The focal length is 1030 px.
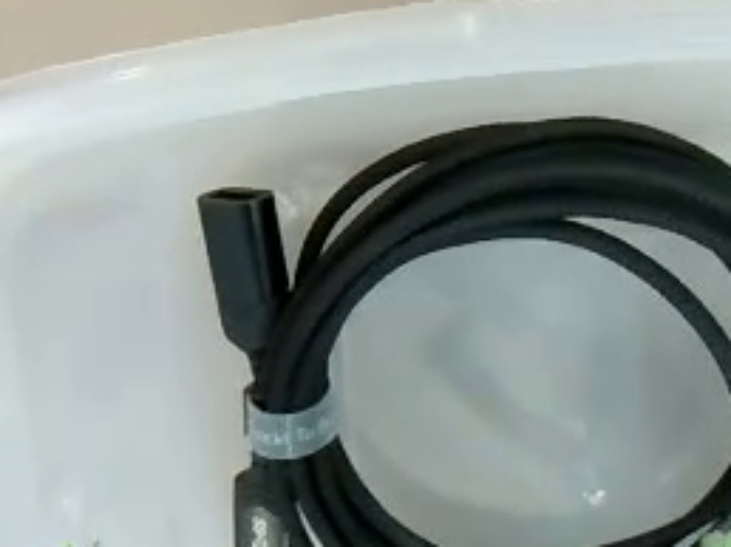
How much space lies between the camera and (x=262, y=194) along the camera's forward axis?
206mm

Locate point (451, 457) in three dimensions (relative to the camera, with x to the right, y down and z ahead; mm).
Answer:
(20, 43, 237)

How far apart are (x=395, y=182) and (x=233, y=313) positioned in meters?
0.043

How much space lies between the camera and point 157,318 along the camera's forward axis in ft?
0.762

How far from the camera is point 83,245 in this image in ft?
0.777

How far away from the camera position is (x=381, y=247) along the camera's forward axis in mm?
198

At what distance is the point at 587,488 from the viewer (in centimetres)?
23.6

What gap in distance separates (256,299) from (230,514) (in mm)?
60

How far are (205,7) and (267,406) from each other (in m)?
0.090

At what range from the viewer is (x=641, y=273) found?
202mm

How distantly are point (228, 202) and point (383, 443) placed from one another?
0.071 m

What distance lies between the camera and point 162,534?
0.795ft

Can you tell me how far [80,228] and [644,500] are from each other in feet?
0.488

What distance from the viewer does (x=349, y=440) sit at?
23.7 cm

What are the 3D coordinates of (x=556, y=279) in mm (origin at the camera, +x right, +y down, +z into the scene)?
(42, 1, 223)

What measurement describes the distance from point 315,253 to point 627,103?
7.2 centimetres

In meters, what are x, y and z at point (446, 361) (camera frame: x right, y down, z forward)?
(0.018, 0.020, 0.230)

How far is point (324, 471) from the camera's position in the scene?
0.216m
